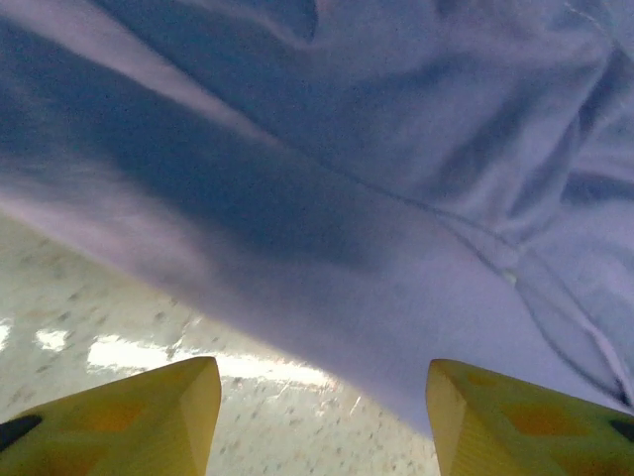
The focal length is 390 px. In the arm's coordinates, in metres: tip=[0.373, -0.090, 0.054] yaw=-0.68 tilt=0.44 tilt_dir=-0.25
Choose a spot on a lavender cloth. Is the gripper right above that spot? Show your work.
Lavender cloth: at (386, 187)
Spot straight below the gripper: (273, 305)
Error right in the picture ≈ 0.041 m
Error up in the picture ≈ 0.037 m
Picture right, in the arm's axes = (cos(yaw), sin(yaw)) = (cos(-0.68), sin(-0.68)) = (0.778, -0.629)
Picture up, in the arm's axes = (-sin(yaw), cos(yaw)) = (0.629, 0.778)
Move = error right * picture right + error up * picture up = 0.041 * (0.778, -0.629) + 0.037 * (0.629, 0.778) = (0.055, 0.003) m
Target = tip + move = (0.373, -0.090) + (0.055, 0.003) = (0.428, -0.087) m
Distance to move = sqrt(0.055^2 + 0.003^2) = 0.055 m
Lined up (within 0.02 m)? 0.055 >= 0.02, so no
